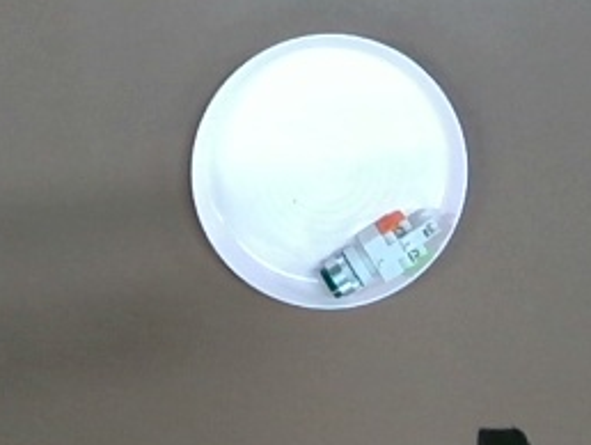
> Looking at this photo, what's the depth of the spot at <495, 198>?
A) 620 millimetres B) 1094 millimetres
A
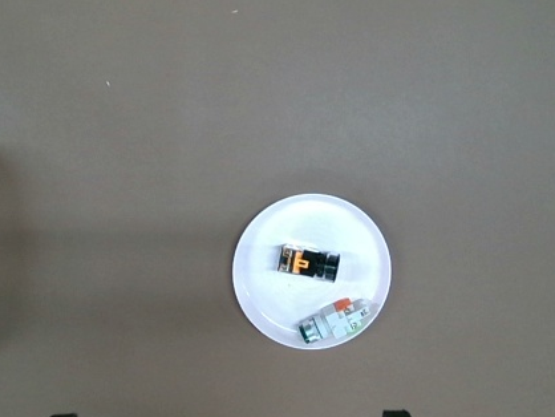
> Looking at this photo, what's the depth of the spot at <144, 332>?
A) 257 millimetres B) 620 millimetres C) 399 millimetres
B
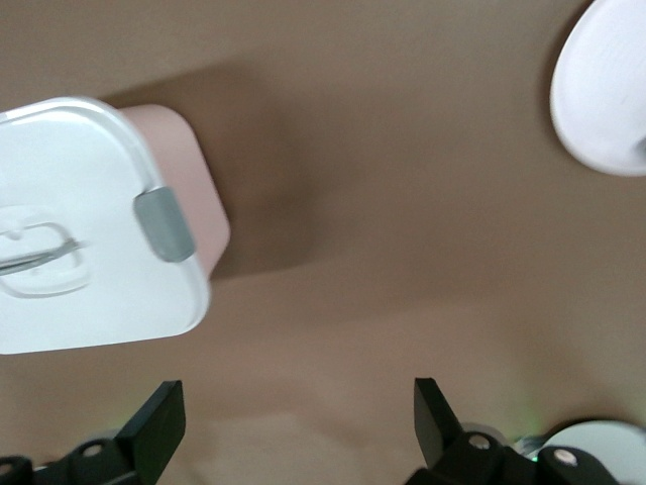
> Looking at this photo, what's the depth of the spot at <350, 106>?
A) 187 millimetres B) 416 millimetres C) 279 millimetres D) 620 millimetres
B
